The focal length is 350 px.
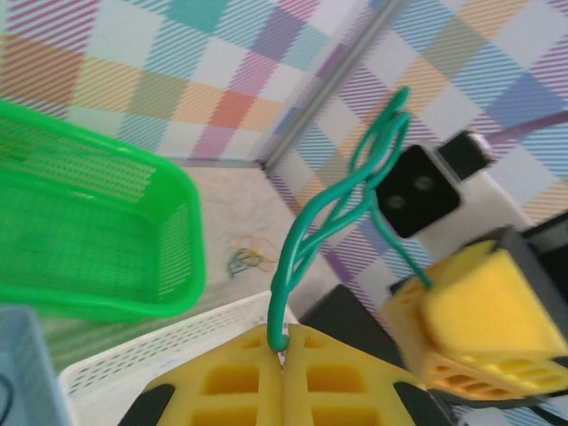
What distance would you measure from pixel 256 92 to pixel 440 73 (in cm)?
37.2

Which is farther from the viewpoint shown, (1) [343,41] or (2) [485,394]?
(1) [343,41]

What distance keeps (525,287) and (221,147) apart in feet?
2.493

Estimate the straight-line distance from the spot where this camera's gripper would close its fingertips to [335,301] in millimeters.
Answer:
538

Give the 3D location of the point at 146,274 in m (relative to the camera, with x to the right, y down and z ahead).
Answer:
(-0.188, 0.086, 0.494)

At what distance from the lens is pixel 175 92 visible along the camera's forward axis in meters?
0.616

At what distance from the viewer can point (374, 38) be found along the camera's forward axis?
750 mm

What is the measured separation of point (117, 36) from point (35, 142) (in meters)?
0.183

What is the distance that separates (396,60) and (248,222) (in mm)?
466

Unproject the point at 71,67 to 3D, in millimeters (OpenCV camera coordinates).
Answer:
(-289, -204, 481)

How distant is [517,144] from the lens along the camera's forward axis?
0.619 m

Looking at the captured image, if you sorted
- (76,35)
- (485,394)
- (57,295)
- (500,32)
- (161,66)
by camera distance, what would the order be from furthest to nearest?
(500,32), (161,66), (76,35), (57,295), (485,394)

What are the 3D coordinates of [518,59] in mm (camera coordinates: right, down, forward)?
(422, -271, 606)

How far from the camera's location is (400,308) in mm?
118

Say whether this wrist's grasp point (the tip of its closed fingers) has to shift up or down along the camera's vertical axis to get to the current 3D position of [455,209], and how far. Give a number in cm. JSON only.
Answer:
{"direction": "up", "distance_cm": 3.7}

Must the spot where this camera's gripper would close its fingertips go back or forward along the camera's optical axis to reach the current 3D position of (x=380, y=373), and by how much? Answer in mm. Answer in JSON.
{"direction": "back", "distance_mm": 27}

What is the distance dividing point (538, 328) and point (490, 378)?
0.078ft

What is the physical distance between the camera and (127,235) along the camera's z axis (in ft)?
1.708

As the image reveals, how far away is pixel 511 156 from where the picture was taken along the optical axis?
24.67 inches

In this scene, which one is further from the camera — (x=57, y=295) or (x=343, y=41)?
(x=343, y=41)

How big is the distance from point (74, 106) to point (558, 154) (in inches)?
31.12

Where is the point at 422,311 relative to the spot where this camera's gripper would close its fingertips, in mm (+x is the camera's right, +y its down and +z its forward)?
(43, -5, 14)

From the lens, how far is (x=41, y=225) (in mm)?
451

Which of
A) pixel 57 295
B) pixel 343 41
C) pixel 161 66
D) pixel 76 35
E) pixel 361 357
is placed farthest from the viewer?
pixel 343 41

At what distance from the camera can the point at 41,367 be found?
29.4 cm

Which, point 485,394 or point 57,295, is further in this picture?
point 57,295

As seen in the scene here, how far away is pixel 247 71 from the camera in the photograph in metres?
0.671
